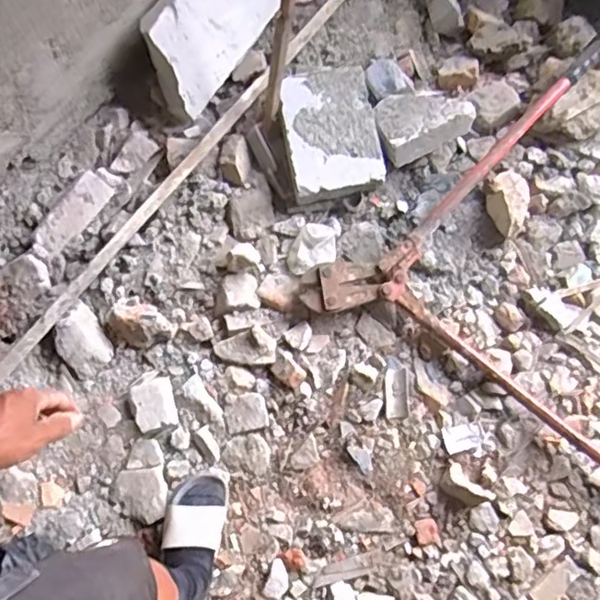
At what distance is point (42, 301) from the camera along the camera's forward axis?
1223 mm

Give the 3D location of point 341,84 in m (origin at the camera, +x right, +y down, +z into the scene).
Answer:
(0.091, -0.471, 1.279)

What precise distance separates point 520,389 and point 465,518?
0.275 m

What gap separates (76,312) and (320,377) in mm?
513

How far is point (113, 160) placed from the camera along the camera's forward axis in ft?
4.216

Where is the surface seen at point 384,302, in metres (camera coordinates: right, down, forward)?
(0.176, 0.005, 1.222)

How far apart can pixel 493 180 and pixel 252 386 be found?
667 millimetres

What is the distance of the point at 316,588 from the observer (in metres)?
1.093

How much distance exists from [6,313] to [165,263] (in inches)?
13.44

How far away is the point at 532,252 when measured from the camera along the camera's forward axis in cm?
126.2

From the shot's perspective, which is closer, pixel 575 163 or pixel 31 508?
pixel 31 508

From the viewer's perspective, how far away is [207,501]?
108.1 cm

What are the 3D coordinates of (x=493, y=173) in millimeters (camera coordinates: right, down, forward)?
(415, -271, 1256)

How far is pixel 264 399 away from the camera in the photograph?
3.875ft

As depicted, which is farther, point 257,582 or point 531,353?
point 531,353

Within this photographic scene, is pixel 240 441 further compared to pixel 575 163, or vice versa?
pixel 575 163

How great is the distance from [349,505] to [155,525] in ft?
1.204

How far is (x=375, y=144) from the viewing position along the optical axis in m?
1.262

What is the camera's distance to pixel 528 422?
3.908 ft

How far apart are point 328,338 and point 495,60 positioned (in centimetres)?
76.0

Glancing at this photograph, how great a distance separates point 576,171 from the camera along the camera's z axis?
1.283 metres

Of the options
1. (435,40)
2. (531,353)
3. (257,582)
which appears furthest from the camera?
(435,40)

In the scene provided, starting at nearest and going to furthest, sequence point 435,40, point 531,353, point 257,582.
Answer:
point 257,582 → point 531,353 → point 435,40
